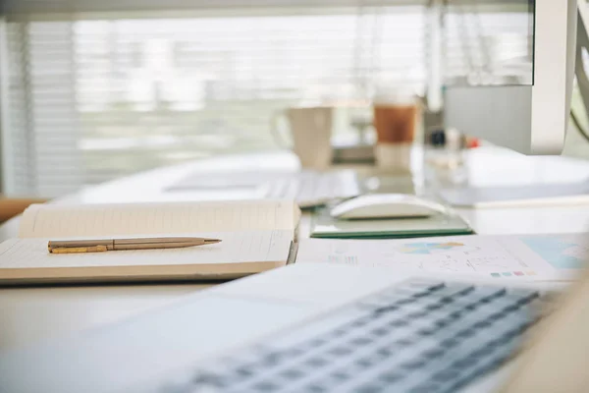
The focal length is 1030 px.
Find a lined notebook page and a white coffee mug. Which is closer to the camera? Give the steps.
Lined notebook page: pixel (156, 218), depth ≈ 90.5 cm
White coffee mug: pixel (306, 135), depth ≈ 141.2 cm
Comparison: 90.5 < 141.2
Answer: lined notebook page
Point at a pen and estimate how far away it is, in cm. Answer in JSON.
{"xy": [124, 245], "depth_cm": 83.3}
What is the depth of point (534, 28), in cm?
83.8
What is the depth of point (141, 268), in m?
0.786
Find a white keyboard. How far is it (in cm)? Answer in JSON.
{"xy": [314, 187], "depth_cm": 117.1}
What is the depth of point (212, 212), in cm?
90.5
